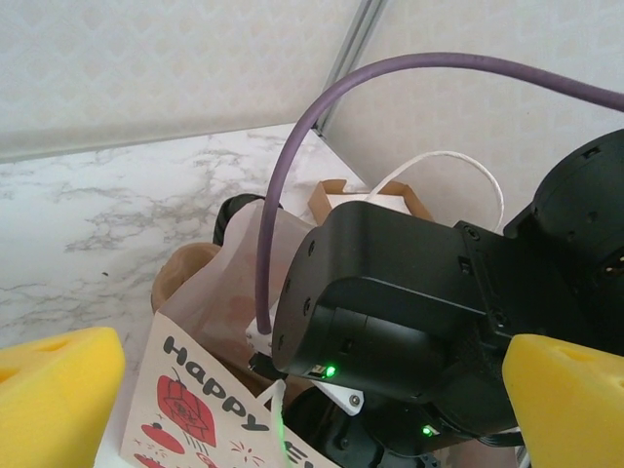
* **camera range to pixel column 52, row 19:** 0.45 m.
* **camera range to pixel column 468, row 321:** 0.12 m.
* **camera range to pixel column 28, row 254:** 0.44 m.
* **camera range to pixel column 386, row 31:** 0.76 m.
